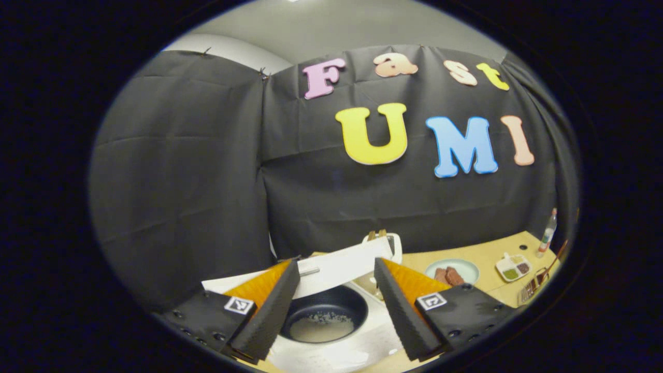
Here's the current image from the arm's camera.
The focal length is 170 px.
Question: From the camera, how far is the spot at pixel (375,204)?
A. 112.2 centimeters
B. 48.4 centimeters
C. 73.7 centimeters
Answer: C

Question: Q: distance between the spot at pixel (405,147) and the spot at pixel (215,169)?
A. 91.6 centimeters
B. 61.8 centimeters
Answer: A

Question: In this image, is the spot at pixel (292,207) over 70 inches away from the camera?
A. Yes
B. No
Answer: B

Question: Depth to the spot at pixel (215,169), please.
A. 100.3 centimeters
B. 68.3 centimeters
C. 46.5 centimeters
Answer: B

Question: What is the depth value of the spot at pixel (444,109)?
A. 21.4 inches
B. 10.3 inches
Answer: A

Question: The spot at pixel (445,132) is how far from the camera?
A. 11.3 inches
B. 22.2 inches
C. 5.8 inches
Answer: B

